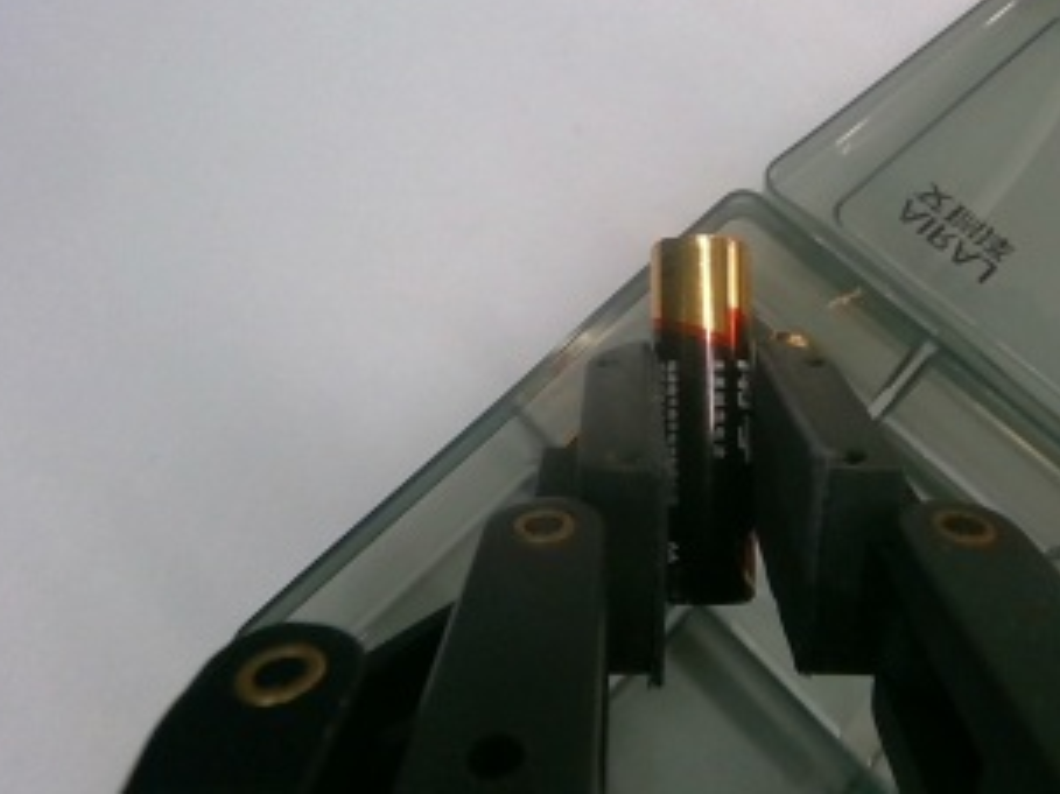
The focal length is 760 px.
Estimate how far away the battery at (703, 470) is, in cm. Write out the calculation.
Actual span: about 5.1 cm
Edges: (700, 235), (705, 603)
Apparent span = sqrt((705 - 700)^2 + (603 - 235)^2) = 368 px
Distance from the camera = focal length * actual span / apparent span = 760 * 5.1 / 368 = 10.5 cm
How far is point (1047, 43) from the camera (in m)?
0.21
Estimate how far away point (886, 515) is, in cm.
7.6
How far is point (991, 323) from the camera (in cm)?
17.4
